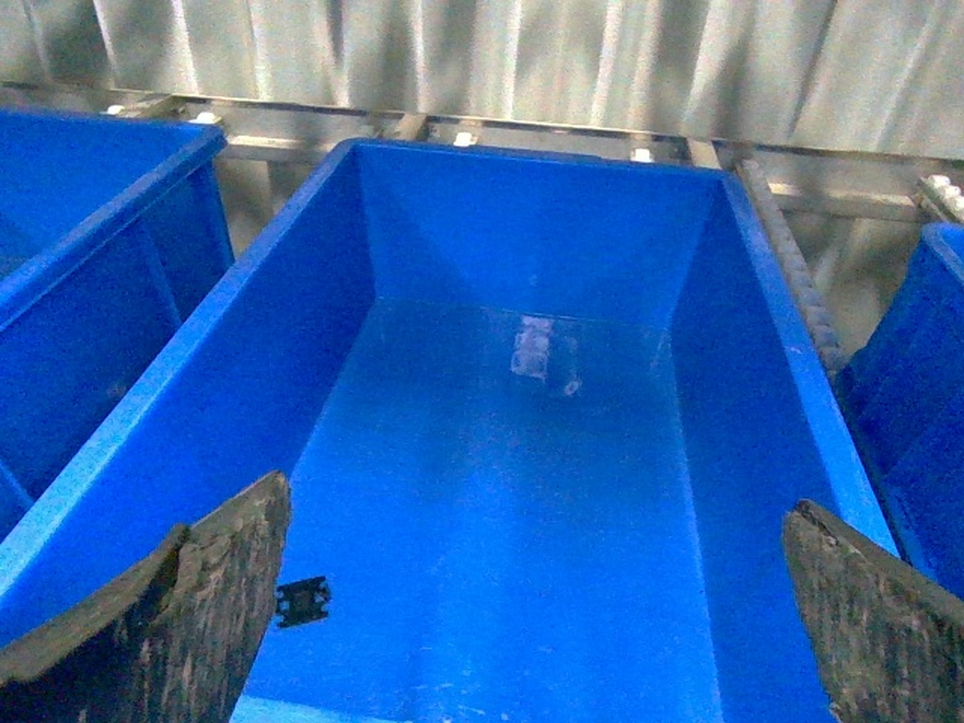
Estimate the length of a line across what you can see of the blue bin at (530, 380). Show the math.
Physical span ≈ 35.9 cm
Edge pixels: (97, 432), (845, 432)
Apparent span = 845 - 97 = 748 px
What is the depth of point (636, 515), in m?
0.455
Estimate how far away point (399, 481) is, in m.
0.475
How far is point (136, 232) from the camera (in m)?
0.447
